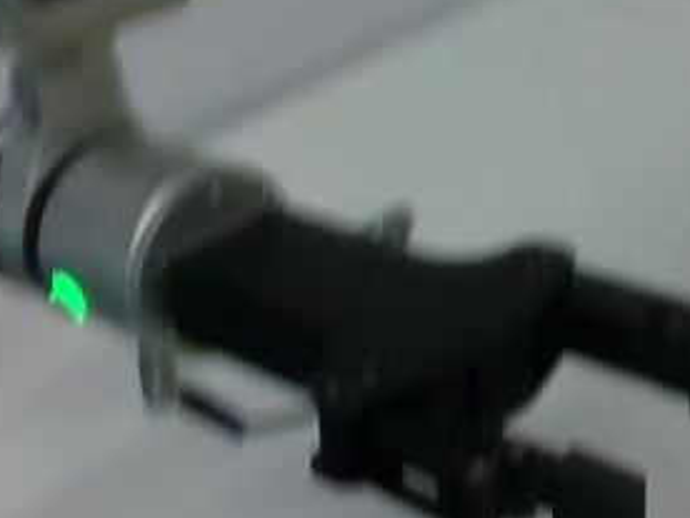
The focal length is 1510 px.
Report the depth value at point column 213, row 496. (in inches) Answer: Approximately 25.6 in.
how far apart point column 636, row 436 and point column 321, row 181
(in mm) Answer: Around 324 mm.
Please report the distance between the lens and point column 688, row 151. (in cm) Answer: Estimated at 74.5 cm.
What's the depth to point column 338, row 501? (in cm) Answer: Point column 338, row 501 sits about 61.5 cm away.
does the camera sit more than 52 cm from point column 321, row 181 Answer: Yep.
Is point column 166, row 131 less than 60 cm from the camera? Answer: Nope.
